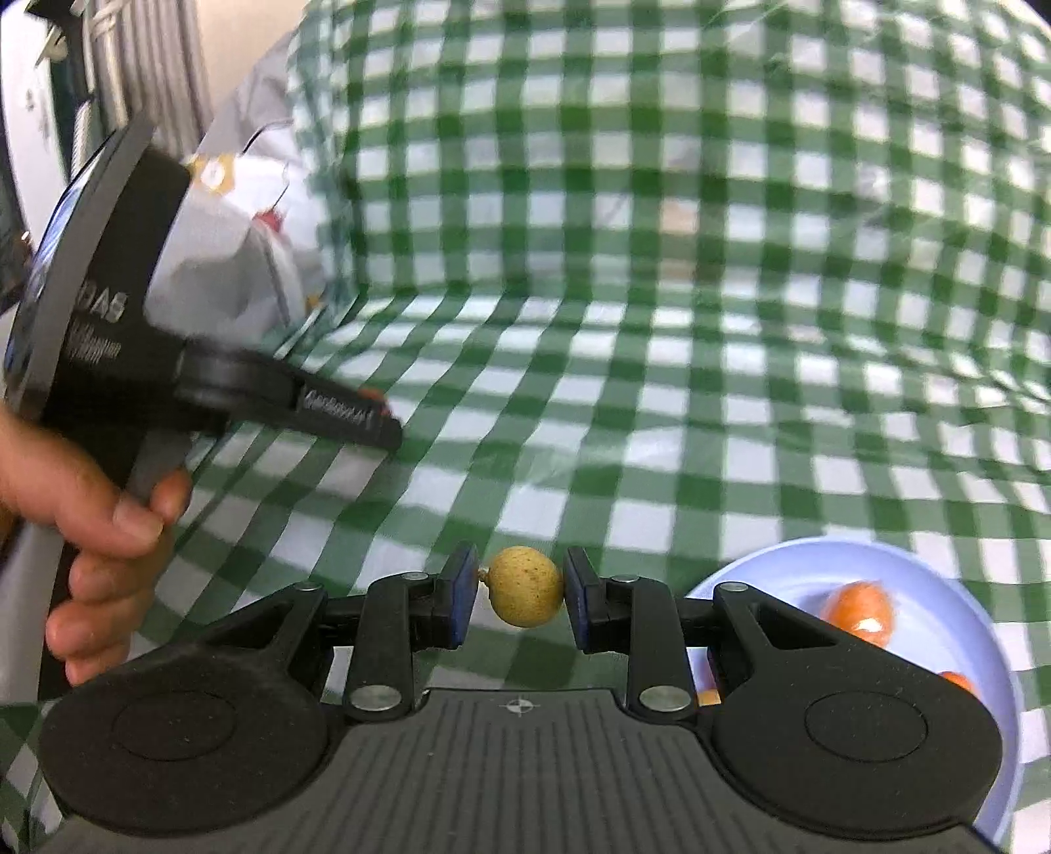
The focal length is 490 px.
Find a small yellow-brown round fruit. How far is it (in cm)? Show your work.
Location: (523, 582)
Endpoints: (496, 614), (550, 560)
Size in the image = sqrt((550 - 496)^2 + (614 - 560)^2) = 76 px
Real size ≈ 2.0 cm
Depth = focal length * real size / size in the image = 490 * 2.0 / 76 = 12.9 cm
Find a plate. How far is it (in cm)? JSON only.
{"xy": [801, 576], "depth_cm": 20.4}
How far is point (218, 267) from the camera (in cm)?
33.8
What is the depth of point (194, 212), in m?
0.327
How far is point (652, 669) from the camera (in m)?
0.064
